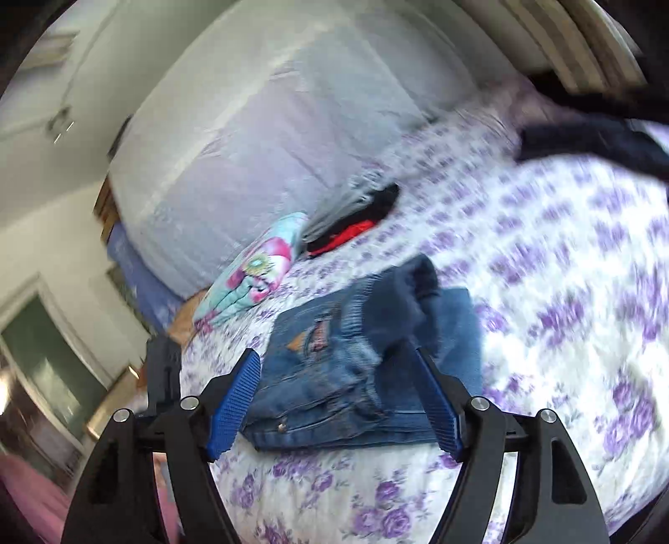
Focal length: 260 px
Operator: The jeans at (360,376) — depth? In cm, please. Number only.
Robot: 15.4
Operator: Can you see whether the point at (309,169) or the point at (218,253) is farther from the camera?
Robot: point at (218,253)
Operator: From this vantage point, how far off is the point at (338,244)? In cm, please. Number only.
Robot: 67.4
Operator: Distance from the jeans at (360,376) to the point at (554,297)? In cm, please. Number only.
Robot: 17.6
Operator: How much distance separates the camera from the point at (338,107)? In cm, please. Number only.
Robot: 72.7
